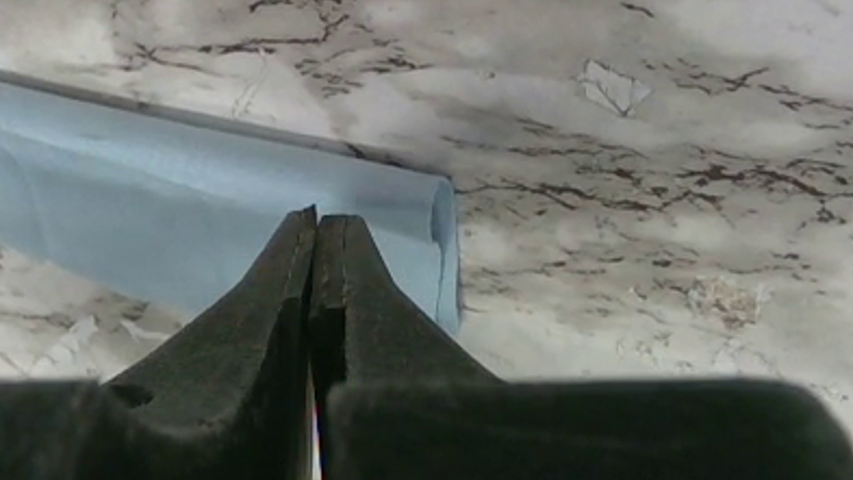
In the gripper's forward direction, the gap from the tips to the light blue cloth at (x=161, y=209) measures 3.1cm.
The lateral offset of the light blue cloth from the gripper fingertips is 3.9cm left.
